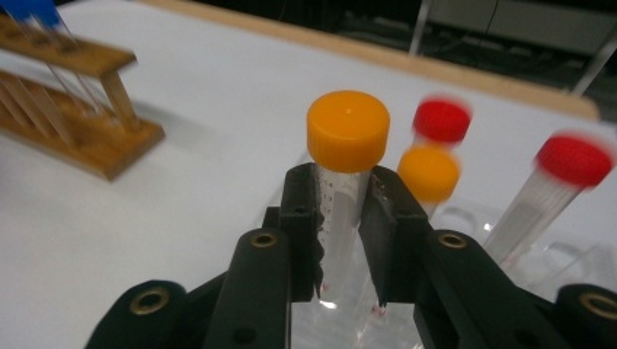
Quick one: the orange cap seen at [348, 118] or the wooden tube rack, which is farther out from the camera? Answer in a sentence.
Answer:
My answer is the wooden tube rack.
What width must the gripper clear to close on the orange cap seen at [348, 118]? Tell me briefly.
Answer:
Best guess: 0.6 inches.
